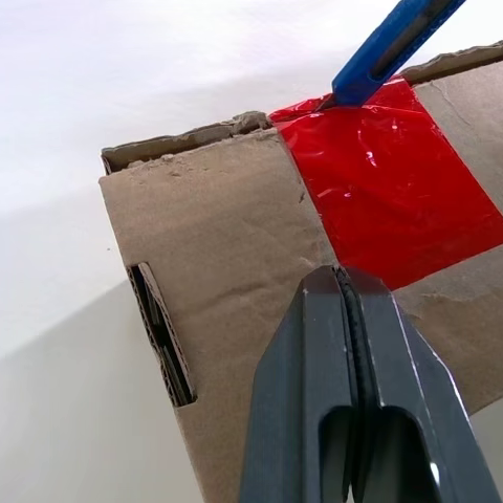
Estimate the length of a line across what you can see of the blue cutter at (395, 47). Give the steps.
Real span ≈ 1.2 cm
Opposite edges: (376, 28), (407, 59)
Span in pixels = √((407 - 376)² + (59 - 28)²) = 44 px
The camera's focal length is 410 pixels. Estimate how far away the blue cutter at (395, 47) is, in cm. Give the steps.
Depth = focal length × real span / span in pixels = 410 × 1.2 / 44 = 11.2 cm
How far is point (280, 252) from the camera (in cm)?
11.0
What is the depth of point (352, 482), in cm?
6.3
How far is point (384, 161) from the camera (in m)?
0.126
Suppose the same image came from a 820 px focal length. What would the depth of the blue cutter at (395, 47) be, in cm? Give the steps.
Depth = focal length × real span / span in pixels = 820 × 1.2 / 44 = 22.4 cm
